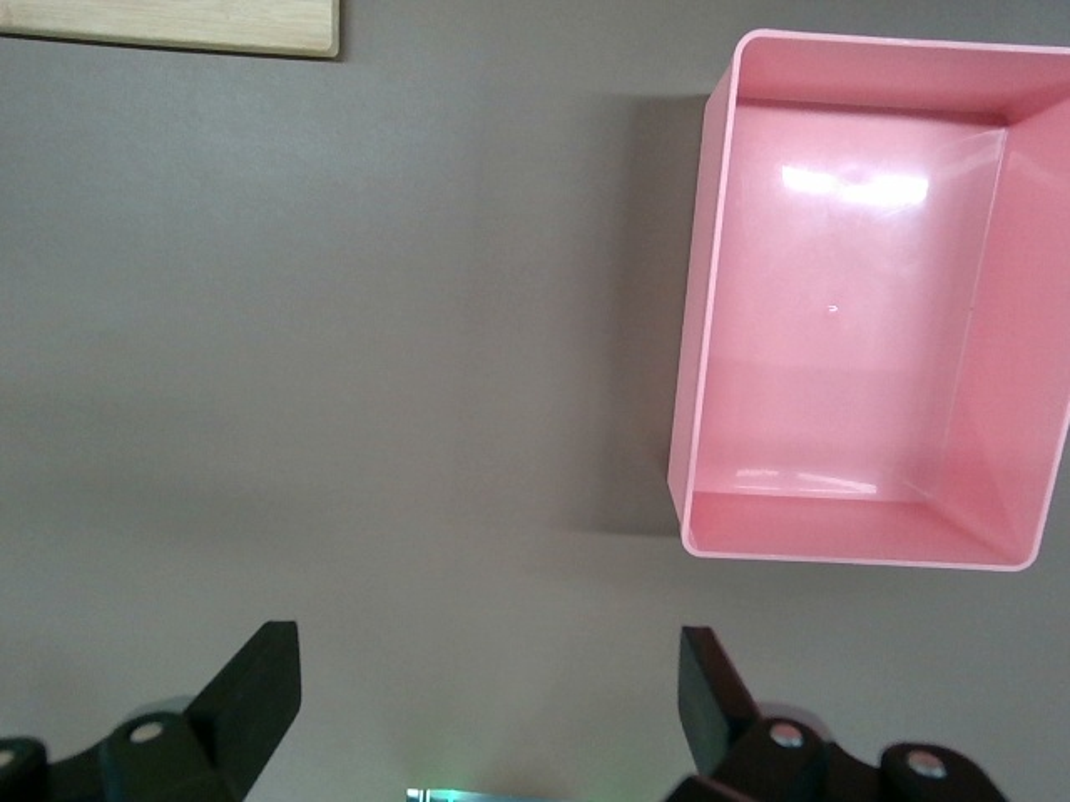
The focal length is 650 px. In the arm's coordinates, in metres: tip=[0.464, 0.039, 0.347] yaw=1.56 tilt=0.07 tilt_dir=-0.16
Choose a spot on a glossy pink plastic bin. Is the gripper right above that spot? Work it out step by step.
Glossy pink plastic bin: pixel (875, 388)
Spot straight below the gripper: (525, 394)
Offset right in the image ≈ 0.277 m
Offset up in the image ≈ 0.000 m
Image right, in the arm's axes = (cos(yaw), sin(yaw)) = (cos(1.56), sin(1.56)) = (0.011, 1.000)
Image up, in the arm's axes = (-sin(yaw), cos(yaw)) = (-1.000, 0.011)
Move = offset right · image right + offset up · image up = 0.277 · (0.011, 1.000) + 0.000 · (-1.000, 0.011) = (0.003, 0.277) m
Goal = tip + move = (0.464, 0.039) + (0.003, 0.277) = (0.467, 0.316) m
Length of the move = √(0.003² + 0.277²) = 0.277 m
Lined up (within 0.02 m)? 0.277 ≥ 0.02, so no
